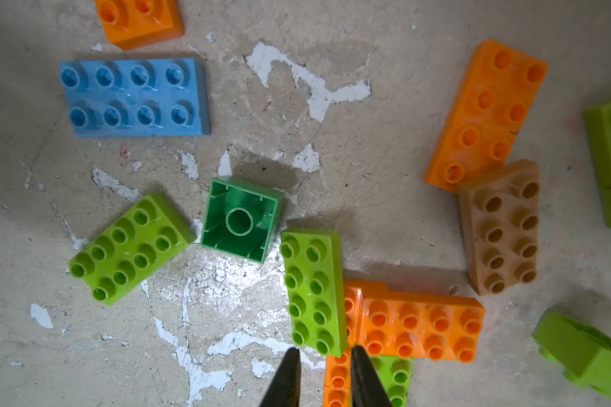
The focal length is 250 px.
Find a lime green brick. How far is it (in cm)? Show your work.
Location: (142, 241)
Edge pixels: (87, 284), (177, 212)
Span in the image = √((177 − 87)² + (284 − 212)²) = 115 px
Physical span ≈ 6.5 cm
Distance from the camera = focal length × physical span / span in the image = 250 × 6.5 / 115 = 14.1 cm
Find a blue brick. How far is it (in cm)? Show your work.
Location: (127, 97)
Edge pixels: (66, 100), (206, 96)
Span in the image = √((206 − 66)² + (100 − 96)²) = 140 px
Physical span ≈ 6.6 cm
Distance from the camera = focal length × physical span / span in the image = 250 × 6.6 / 140 = 11.8 cm
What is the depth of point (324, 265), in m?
0.123
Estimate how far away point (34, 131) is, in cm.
13.1
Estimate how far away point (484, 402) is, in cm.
16.6
